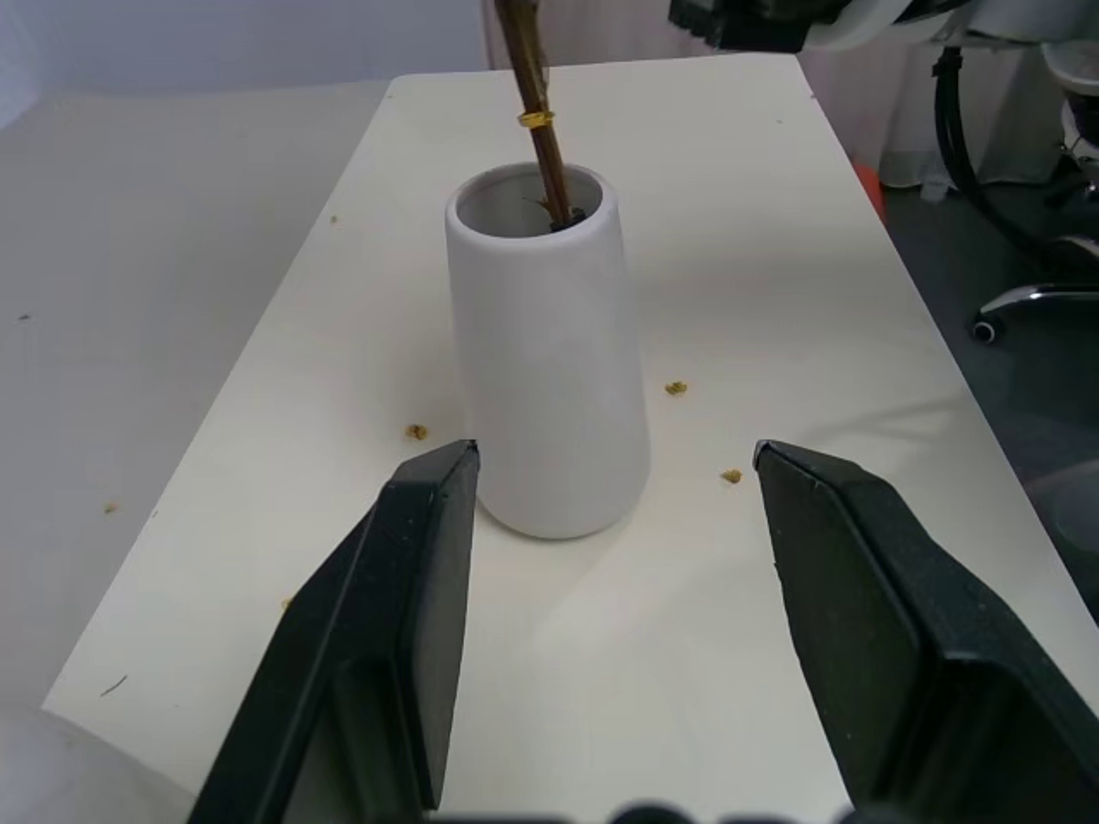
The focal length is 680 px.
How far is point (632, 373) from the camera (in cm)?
23.6
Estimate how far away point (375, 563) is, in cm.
6.8
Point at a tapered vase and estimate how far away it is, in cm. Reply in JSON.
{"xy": [550, 345], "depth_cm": 20.2}
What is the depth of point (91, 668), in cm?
23.5
